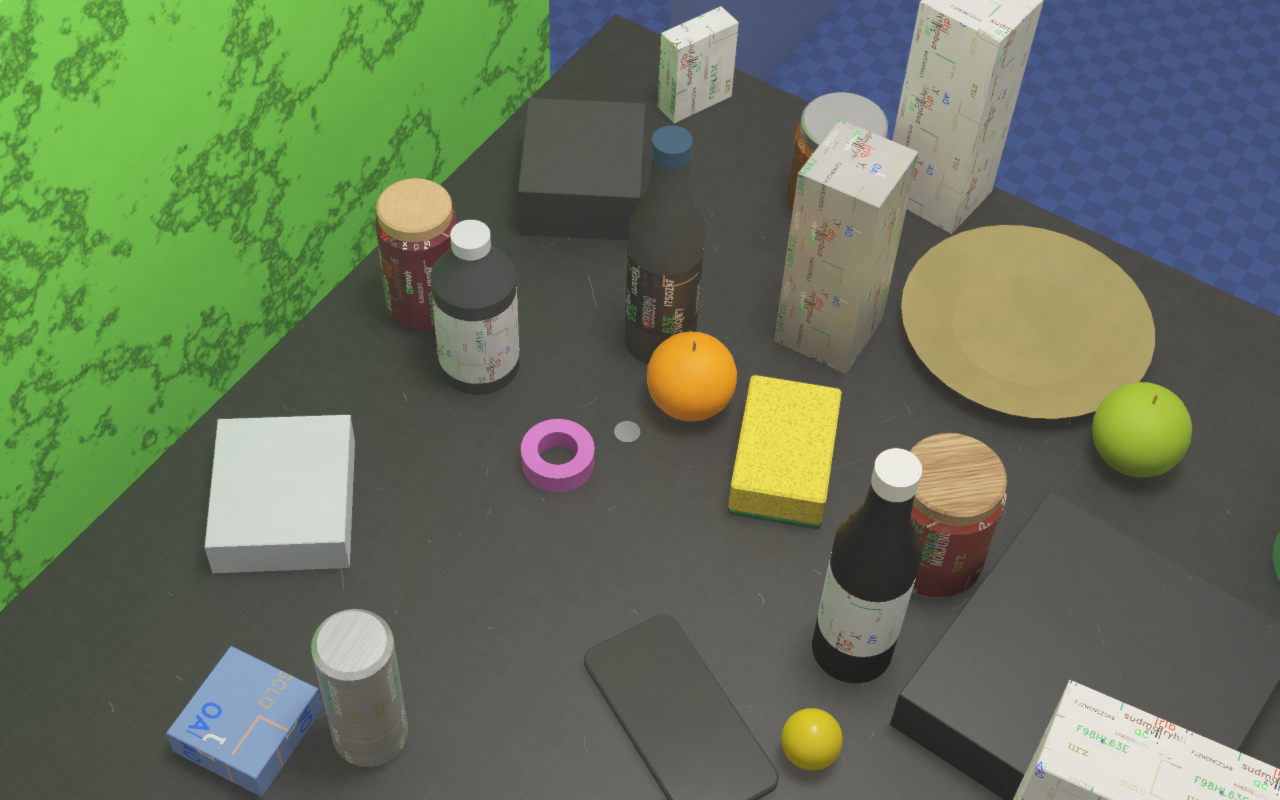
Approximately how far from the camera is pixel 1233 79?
290.9cm

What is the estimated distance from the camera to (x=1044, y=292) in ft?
4.914

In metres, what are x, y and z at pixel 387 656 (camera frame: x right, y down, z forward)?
(-0.163, 0.166, 1.119)

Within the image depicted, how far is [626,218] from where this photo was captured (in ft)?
4.929

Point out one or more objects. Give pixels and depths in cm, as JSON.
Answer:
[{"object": "box", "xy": [697, 64], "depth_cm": 157.7}, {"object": "jar", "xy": [955, 511], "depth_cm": 122.2}]

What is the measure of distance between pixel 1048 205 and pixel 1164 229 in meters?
0.181

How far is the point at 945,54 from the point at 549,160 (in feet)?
1.145

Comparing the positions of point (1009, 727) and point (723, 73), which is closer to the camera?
point (1009, 727)

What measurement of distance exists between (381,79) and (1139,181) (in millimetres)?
1574

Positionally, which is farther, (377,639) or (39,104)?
(39,104)

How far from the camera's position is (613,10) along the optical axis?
2969 mm

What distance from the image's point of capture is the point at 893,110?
9.311ft

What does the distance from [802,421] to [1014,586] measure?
21.2cm

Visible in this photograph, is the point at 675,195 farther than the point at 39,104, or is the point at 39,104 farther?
the point at 675,195

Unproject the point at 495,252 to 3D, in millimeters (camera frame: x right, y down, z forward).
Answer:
(-112, -114, 1336)

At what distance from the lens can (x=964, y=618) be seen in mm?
1246

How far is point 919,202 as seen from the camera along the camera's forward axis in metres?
1.542

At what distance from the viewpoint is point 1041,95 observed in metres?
2.871
